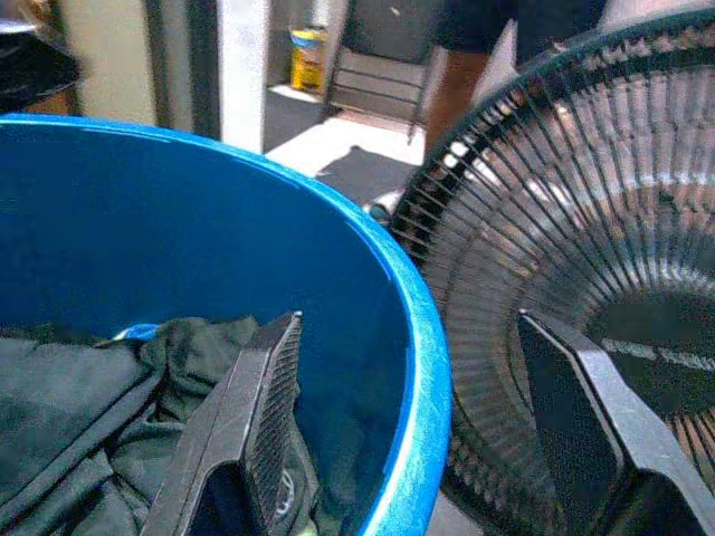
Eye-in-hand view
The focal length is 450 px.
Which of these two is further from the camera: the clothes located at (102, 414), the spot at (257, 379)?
Farther: the clothes located at (102, 414)
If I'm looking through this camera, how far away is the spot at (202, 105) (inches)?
It's roughly 36.9 in from the lens.
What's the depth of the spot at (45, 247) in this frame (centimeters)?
The spot at (45, 247) sits about 28.1 cm away.
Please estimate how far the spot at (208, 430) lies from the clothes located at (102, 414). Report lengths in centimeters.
Straight line: 18.8 cm.
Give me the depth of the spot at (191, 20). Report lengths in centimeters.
87.0 cm, roughly.
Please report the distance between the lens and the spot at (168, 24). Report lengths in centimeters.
That's 88.0 cm.
